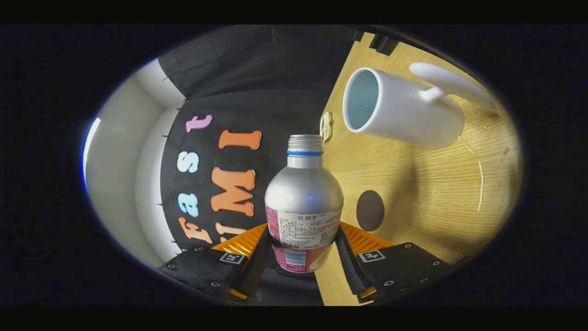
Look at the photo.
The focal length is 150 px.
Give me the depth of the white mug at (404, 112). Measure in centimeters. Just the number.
7.9

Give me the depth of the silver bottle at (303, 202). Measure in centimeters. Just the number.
9.8

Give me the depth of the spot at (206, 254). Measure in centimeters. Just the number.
6.7

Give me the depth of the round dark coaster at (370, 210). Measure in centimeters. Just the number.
24.0

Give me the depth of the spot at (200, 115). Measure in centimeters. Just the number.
90.3

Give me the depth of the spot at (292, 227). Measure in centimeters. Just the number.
10.2

